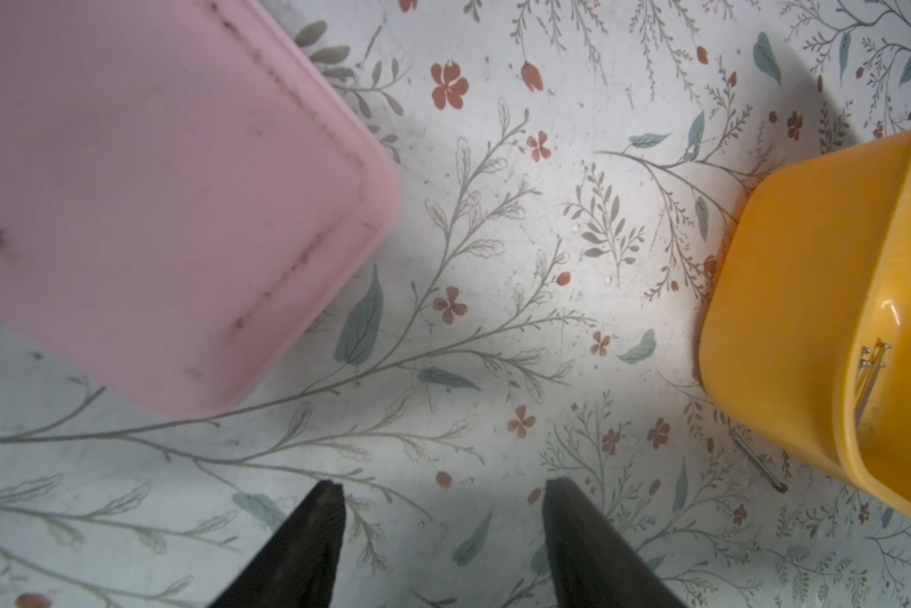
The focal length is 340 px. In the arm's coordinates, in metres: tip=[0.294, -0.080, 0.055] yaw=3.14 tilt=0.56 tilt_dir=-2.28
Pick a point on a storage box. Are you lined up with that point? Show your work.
Storage box: at (795, 316)
Where the gripper would land: (399, 434)
Offset right in the image ≈ 0.166 m
Offset up in the image ≈ 0.041 m
Image right, in the arm's axes = (cos(yaw), sin(yaw)) = (cos(3.14), sin(3.14)) = (-1.000, 0.002)
Image up, in the arm's axes = (-sin(yaw), cos(yaw)) = (-0.002, -1.000)
Move = offset right × image right + offset up × image up = 0.166 × (-1.000, 0.002) + 0.041 × (-0.002, -1.000) = (-0.166, -0.041) m
Goal = tip + move = (0.294, -0.080) + (-0.166, -0.041) = (0.128, -0.121) m
Length of the move = √((-0.166)² + (-0.041)²) = 0.171 m
Lined up (within 0.02 m)? 0.171 ≥ 0.02, so no
